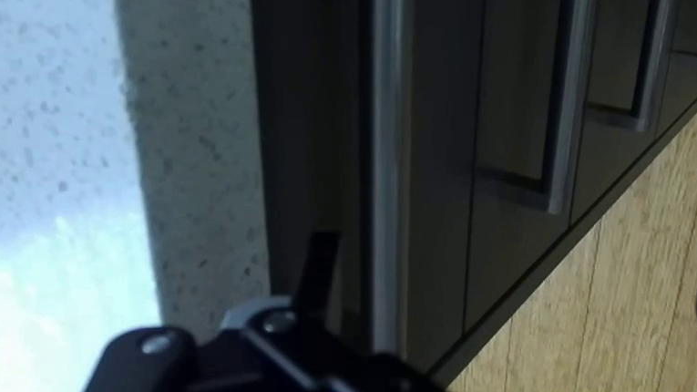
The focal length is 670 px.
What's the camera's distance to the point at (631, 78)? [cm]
Approx. 49.3 centimeters.
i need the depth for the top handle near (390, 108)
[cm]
Approx. 19.3 centimeters.
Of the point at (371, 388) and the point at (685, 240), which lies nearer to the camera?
The point at (371, 388).
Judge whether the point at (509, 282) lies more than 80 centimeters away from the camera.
No.
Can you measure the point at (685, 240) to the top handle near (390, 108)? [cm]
Approx. 95.2 centimeters.
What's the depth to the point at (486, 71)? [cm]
Approx. 29.7 centimeters.
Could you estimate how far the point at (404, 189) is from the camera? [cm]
Approx. 20.6 centimeters.
